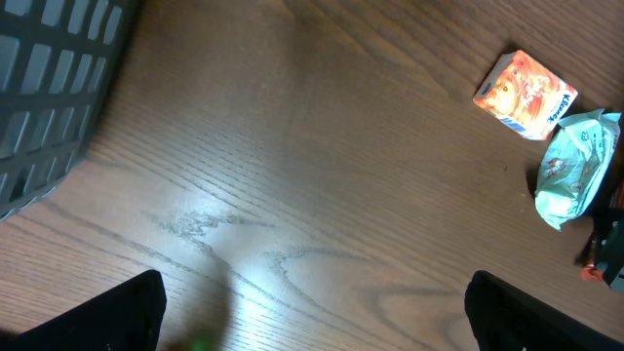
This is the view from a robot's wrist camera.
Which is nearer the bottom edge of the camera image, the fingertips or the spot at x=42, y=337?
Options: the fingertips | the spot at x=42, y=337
the spot at x=42, y=337
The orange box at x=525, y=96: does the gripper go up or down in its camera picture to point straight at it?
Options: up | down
up
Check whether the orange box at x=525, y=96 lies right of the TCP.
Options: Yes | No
Yes
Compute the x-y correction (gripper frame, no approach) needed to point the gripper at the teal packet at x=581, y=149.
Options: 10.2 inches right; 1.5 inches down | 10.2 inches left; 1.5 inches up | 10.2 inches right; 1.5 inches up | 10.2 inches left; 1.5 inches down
10.2 inches right; 1.5 inches down
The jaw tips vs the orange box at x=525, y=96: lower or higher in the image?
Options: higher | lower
lower
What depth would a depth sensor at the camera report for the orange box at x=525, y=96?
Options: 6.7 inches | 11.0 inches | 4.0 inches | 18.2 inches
11.0 inches
